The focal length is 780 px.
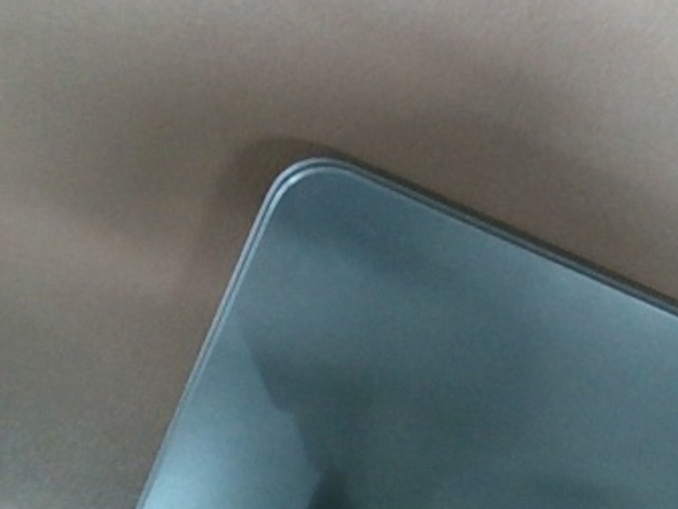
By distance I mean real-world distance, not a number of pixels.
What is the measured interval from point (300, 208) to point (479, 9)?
0.044 meters

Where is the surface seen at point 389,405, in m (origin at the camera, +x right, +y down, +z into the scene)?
(0.010, 0.030, 0.153)

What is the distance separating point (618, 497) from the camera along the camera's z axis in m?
0.162

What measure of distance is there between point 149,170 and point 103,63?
1.9 cm

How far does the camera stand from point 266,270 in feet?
0.461

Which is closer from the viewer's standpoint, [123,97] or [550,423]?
[123,97]

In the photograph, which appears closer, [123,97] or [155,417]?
[123,97]

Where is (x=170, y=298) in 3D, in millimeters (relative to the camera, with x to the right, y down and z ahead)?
(-31, 8, 146)

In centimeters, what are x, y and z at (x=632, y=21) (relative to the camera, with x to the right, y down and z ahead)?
(4.8, -3.8, 12.7)

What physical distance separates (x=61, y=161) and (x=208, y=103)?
0.089 ft

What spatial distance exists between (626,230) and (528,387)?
36mm

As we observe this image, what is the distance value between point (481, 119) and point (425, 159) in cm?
1.2

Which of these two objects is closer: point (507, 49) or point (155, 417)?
point (507, 49)

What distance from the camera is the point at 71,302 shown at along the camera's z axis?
0.478 feet

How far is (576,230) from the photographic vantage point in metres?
0.143

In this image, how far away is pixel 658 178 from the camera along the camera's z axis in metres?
0.138

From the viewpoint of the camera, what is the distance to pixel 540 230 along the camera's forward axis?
14.4 centimetres

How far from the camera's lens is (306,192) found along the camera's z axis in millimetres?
135

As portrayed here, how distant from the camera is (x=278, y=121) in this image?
13.3 centimetres

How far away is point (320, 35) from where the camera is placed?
12.7 cm
